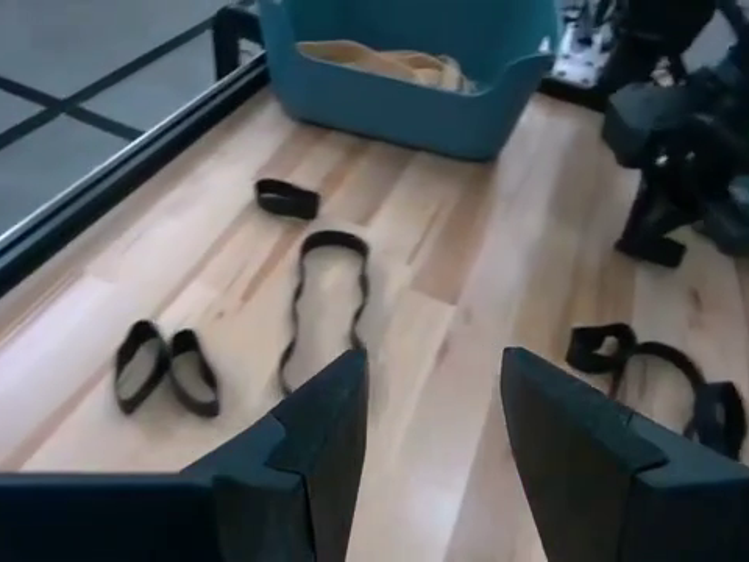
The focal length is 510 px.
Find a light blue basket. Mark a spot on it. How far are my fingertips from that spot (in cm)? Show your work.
Where the fingertips would meet: pixel (442, 374), depth ≈ 11.0 cm
Light blue basket: pixel (493, 33), depth ≈ 55.7 cm
Forward = object depth - fingertip depth = 55.7 - 11.0 = 44.7 cm
Right of the fingertips ≈ 9.9 cm
Down from the fingertips ≈ -29.8 cm
Total distance = √(forward² + right² + down²) = √(44.7² + 9.9² + (-29.8)²) = 54.6 cm
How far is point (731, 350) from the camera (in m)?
0.387
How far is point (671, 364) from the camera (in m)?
0.371
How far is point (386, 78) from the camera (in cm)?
43.9
